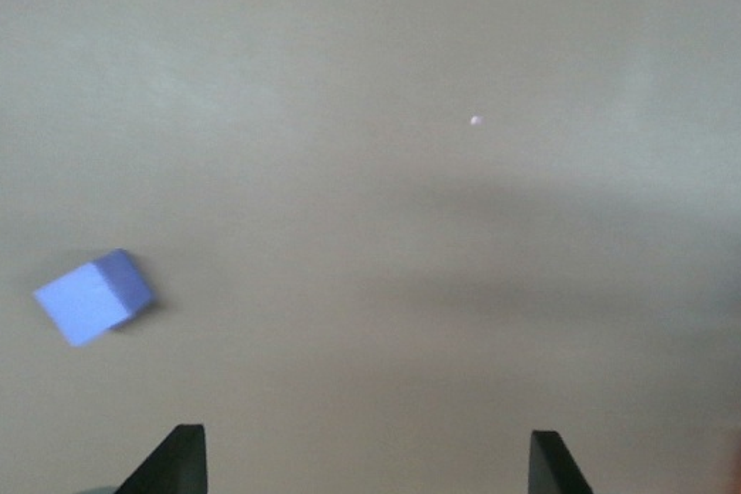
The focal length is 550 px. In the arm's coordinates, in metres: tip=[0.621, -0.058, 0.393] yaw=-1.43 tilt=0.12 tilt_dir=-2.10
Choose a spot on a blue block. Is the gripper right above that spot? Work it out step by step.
Blue block: pixel (101, 294)
Spot straight below the gripper: (355, 248)
Gap right in the picture ≈ -0.227 m
Gap up in the picture ≈ -0.025 m
Picture right, in the arm's axes = (cos(yaw), sin(yaw)) = (cos(-1.43), sin(-1.43)) = (0.140, -0.990)
Picture up, in the arm's axes = (-sin(yaw), cos(yaw)) = (0.990, 0.140)
Move = gap right * picture right + gap up * picture up = -0.227 * (0.140, -0.990) + (-0.025) * (0.990, 0.140) = (-0.057, 0.221) m
Goal = tip + move = (0.621, -0.058) + (-0.057, 0.221) = (0.564, 0.163) m
Distance to move = sqrt((-0.057)^2 + 0.221^2) = 0.228 m
Lined up (within 0.02 m)? 0.228 >= 0.02, so no
